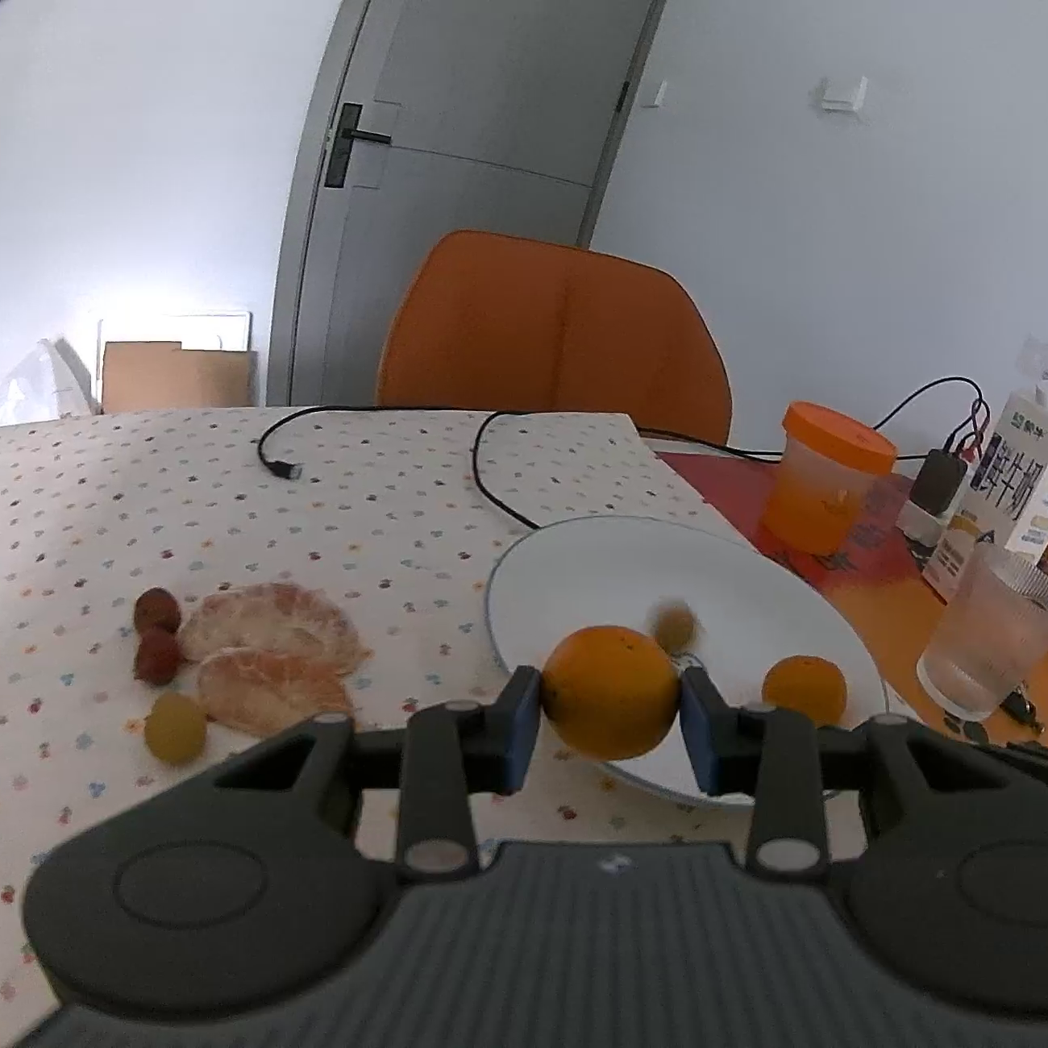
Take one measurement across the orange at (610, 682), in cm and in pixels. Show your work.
True size ≈ 3.3 cm
Edge pixels: (610, 625), (610, 760)
Size in the image = 760 - 625 = 135 px
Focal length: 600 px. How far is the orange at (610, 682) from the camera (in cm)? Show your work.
Depth = focal length * true size / size in the image = 600 * 3.3 / 135 = 14.7 cm
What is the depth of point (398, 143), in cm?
123.8
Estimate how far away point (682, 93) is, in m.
1.25
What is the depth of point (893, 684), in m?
0.36
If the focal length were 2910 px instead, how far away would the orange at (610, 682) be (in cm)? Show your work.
Depth = focal length * true size / size in the image = 2910 * 3.3 / 135 = 71.1 cm
